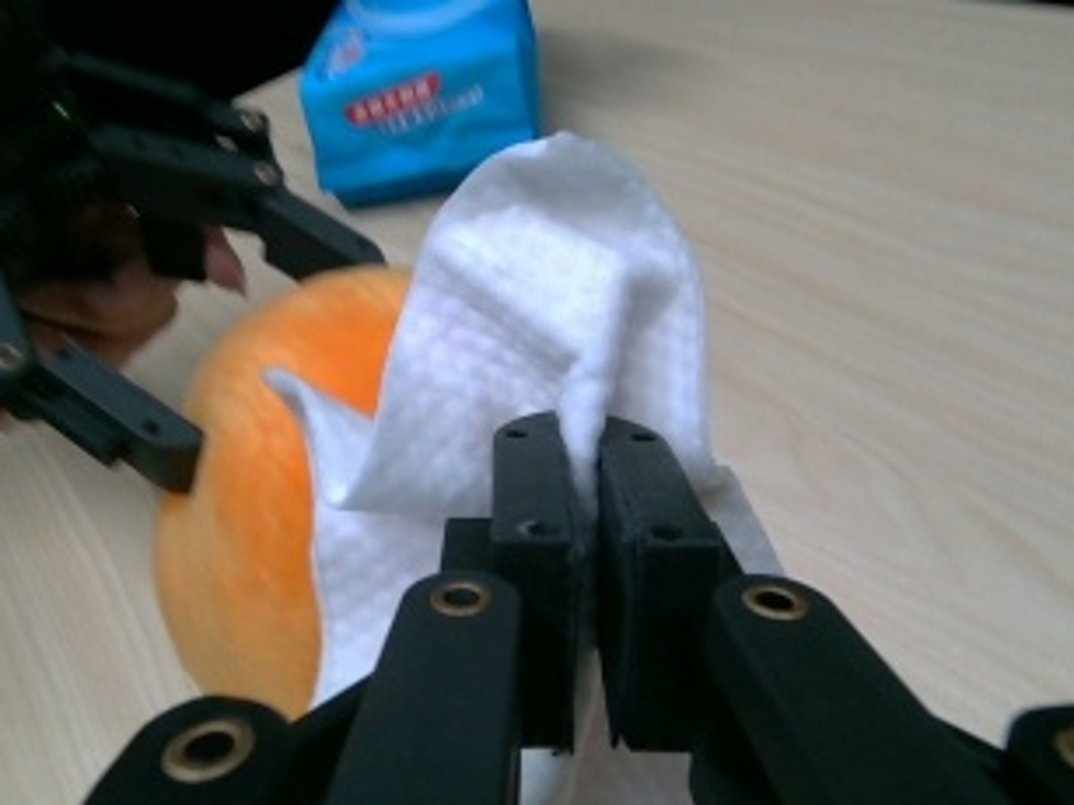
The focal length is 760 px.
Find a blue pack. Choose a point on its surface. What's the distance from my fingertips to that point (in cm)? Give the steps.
Where the fingertips would meet: at (556, 464), depth ≈ 11.2 cm
Blue pack: at (421, 64), depth ≈ 35.2 cm
Ahead = object depth − fingertip depth = 35.2 − 11.2 = 24.0 cm
Right of the fingertips ≈ -4.3 cm
Down from the fingertips ≈ -17.1 cm
Distance = √(ahead² + right² + down²) = √(24.0² + (-4.3)² + (-17.1)²) = 29.8 cm
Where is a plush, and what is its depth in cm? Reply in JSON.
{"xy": [236, 586], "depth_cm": 13.6}
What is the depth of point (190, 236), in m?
0.218
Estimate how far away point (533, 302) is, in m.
0.123
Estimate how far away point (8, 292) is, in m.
0.171
